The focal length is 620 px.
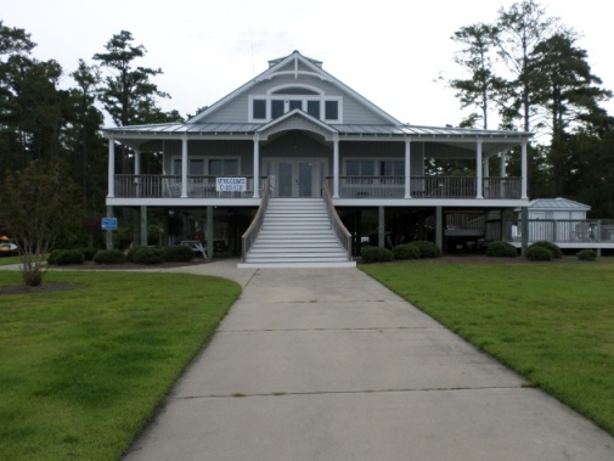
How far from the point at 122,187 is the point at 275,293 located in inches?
528

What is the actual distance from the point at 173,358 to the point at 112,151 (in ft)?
63.8

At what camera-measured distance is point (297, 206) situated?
24648 mm

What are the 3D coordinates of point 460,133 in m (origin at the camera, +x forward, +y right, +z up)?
(24.91, 6.21, 3.94)

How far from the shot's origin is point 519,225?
95.2 ft

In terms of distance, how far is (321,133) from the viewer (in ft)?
81.7

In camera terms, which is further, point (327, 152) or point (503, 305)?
point (327, 152)

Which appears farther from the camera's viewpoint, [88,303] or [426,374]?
[88,303]

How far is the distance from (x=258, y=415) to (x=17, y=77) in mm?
57456

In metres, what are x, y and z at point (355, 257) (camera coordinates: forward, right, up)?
(26.12, 2.06, -1.13)

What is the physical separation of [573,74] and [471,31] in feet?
27.8

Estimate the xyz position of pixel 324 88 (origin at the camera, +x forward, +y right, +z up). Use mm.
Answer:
(28104, 778, 6442)

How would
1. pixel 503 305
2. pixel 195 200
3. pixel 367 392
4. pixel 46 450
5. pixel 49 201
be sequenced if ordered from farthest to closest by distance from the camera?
pixel 195 200
pixel 49 201
pixel 503 305
pixel 367 392
pixel 46 450

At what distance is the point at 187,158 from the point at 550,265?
609 inches

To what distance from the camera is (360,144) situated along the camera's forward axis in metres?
27.9

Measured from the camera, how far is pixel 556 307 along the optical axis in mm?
10603

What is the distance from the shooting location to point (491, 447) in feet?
14.0

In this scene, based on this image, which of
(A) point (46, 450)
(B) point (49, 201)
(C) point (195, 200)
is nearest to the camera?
(A) point (46, 450)

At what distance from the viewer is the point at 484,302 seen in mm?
11133

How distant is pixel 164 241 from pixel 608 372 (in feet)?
81.7

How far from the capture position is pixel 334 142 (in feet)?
80.9

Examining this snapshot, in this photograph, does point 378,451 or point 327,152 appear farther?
point 327,152

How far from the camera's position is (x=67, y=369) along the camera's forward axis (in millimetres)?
6345
